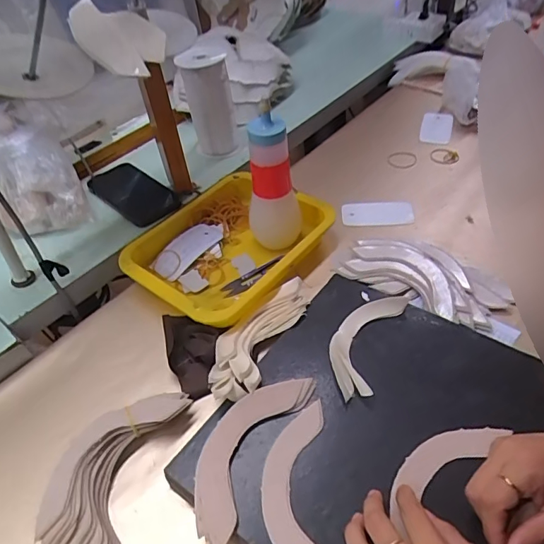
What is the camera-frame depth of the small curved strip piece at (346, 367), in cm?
50.4
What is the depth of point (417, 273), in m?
0.574
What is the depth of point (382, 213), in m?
0.692
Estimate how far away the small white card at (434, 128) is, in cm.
84.9
